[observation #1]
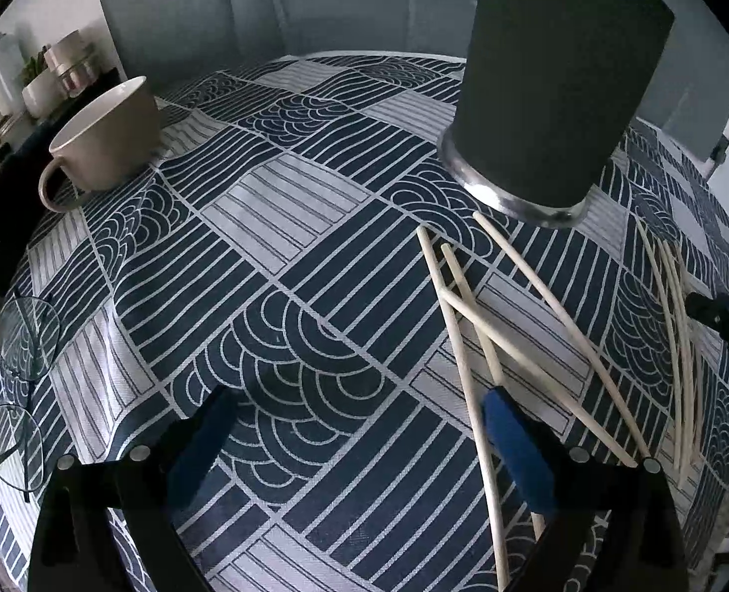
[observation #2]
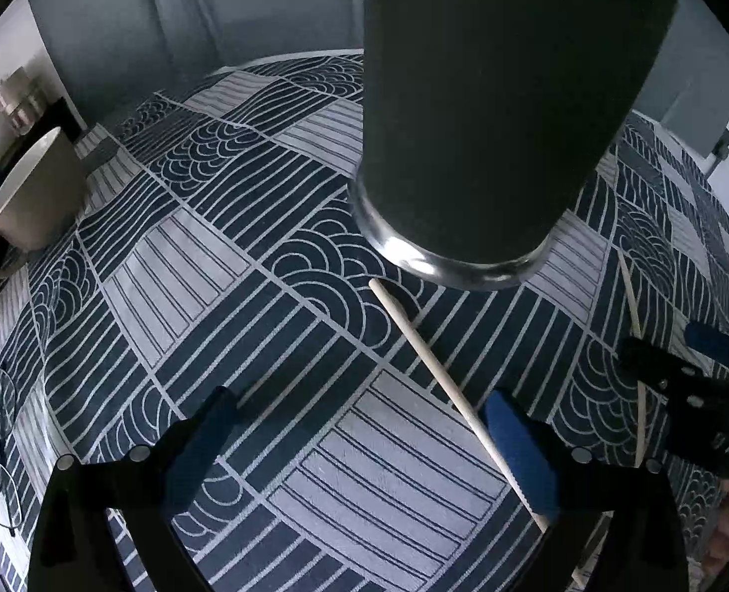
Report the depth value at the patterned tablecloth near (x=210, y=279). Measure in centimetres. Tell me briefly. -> Close to 13.8 cm.
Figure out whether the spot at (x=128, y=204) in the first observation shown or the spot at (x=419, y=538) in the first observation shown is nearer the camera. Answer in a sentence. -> It's the spot at (x=419, y=538) in the first observation shown.
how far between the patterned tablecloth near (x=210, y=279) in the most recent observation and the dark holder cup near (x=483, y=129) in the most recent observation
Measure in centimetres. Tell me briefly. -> Around 13.3 cm, point to point.
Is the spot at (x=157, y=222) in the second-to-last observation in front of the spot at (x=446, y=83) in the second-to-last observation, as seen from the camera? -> yes
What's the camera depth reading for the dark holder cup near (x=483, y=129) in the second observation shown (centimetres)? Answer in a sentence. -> That's 7.4 cm.
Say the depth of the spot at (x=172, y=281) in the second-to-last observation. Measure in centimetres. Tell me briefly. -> Depth: 13.9 cm.
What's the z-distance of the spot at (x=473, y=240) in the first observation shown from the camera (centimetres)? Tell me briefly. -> 15.5 cm or so.
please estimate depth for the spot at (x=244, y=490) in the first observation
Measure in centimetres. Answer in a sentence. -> It's roughly 9.6 cm from the lens.
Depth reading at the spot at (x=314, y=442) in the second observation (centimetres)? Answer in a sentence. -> That's 10.7 cm.
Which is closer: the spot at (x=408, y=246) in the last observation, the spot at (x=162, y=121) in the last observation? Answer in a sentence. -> The nearer one is the spot at (x=408, y=246) in the last observation.
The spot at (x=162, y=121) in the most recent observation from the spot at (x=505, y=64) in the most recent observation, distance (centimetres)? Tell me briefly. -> approx 30.0 cm
